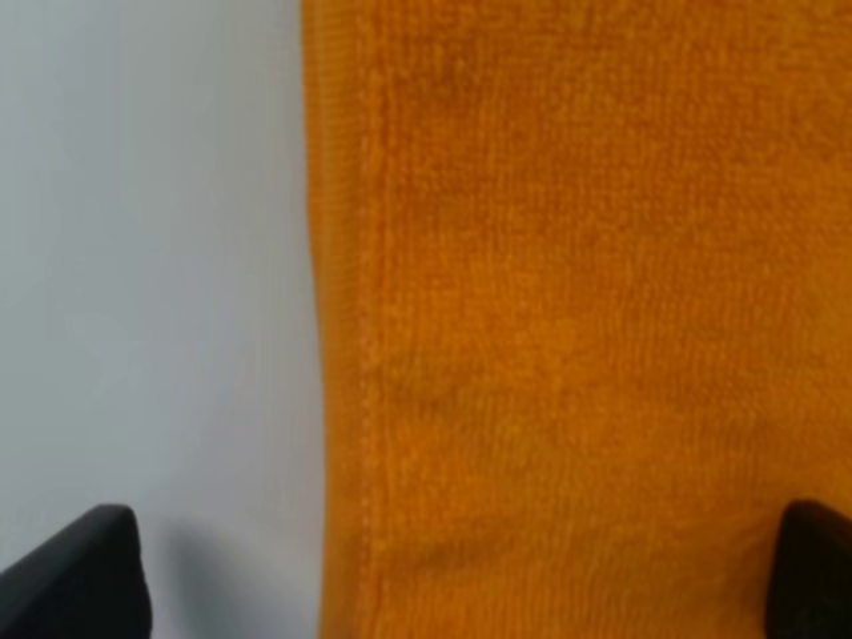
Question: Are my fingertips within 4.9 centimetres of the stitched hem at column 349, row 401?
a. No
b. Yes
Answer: b

